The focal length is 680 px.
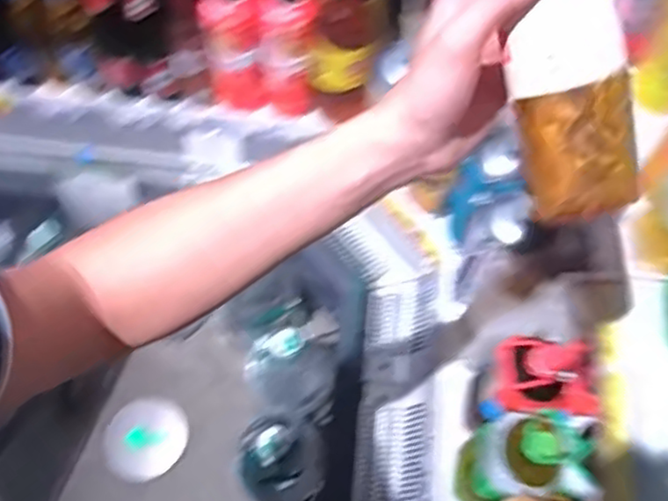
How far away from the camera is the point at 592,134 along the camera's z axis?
1.325 ft

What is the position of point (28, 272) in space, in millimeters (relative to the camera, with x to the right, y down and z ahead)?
(-184, 13, 399)

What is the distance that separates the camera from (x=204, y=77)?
1.353 meters

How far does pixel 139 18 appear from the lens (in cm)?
123.8

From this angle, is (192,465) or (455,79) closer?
(455,79)

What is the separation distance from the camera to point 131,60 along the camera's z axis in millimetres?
1308

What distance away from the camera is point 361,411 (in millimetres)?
1278

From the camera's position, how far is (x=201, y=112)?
1.422 meters

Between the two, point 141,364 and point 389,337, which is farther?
point 141,364

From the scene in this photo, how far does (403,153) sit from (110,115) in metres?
1.159

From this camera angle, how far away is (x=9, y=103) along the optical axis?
1442 millimetres

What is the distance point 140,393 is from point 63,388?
184 millimetres

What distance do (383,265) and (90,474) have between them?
82.5 centimetres

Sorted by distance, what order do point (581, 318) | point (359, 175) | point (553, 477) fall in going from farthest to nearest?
point (581, 318) → point (553, 477) → point (359, 175)

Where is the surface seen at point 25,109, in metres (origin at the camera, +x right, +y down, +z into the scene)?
(-0.659, -0.299, 1.442)

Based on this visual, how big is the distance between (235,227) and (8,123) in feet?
3.992

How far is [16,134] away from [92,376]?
560 millimetres

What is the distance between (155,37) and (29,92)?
0.351 m

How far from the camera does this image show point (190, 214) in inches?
16.96

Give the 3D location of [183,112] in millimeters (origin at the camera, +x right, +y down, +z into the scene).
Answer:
(-315, -283, 1423)

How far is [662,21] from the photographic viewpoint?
0.827 m

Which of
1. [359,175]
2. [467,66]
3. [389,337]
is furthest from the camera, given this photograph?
[389,337]

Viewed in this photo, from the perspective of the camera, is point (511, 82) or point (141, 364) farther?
point (141, 364)
